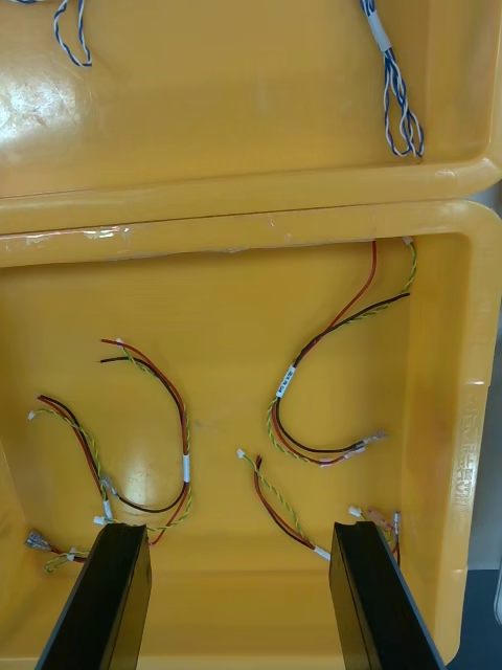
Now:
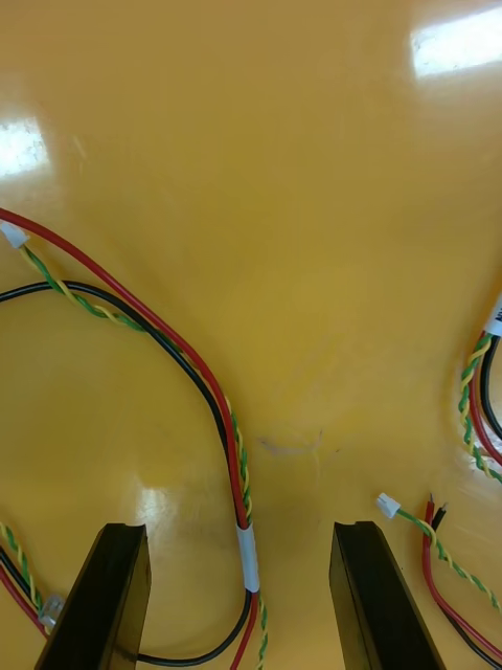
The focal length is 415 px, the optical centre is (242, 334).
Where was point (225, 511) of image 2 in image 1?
[179, 447]
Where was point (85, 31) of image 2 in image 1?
[152, 288]
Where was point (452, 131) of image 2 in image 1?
[264, 330]
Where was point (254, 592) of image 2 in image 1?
[187, 482]
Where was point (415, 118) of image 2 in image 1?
[253, 325]
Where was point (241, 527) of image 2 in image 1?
[184, 454]
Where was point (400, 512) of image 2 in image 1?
[244, 456]
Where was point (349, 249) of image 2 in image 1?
[230, 361]
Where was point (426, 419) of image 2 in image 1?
[256, 422]
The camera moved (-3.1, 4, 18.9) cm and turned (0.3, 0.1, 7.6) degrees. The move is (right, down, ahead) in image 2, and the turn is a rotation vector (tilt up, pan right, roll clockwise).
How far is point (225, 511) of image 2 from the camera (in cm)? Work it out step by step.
Match in image 1: (179, 447)
Lens distortion: small
Without the rotation = (179, 447) rotated by (-0.3, -0.1, -7.6) degrees = (194, 457)
Parallax in y = 457 − 511 = -54 px
Pixels from centre = 457 − 334 = 123 px
Depth = (focal length × move down − pixels from centre × move ahead) / parallax = (415 × 4 − 123 × 18.9) / (-54) = (1660 − 2324.7) / (-54) = -664.7 / (-54) = 12.3 cm
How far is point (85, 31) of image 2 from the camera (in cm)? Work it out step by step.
Match in image 1: (152, 288)
Lens distortion: small
Without the rotation = (152, 288) rotated by (-0.3, -0.1, -7.6) degrees = (146, 303)
Parallax in y = 303 − 31 = 272 px
Pixels from centre = 303 − 334 = -31 px
Depth = (focal length × move down − pixels from centre × move ahead) / parallax = (415 × 4 − (-31) × 18.9) / 272 = (1660 − (-585.9)) / 272 = 2245.9 / 272 = 8.3 cm
